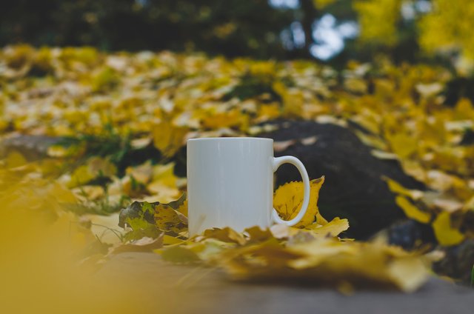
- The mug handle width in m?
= 0.040
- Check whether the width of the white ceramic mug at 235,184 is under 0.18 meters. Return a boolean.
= true
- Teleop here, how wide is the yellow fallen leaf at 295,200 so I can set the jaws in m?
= 0.046
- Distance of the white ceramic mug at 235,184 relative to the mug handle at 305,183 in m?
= 0.068
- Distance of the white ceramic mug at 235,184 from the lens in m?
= 0.743
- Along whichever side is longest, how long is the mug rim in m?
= 0.080
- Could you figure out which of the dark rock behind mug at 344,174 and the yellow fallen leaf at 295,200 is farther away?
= dark rock behind mug
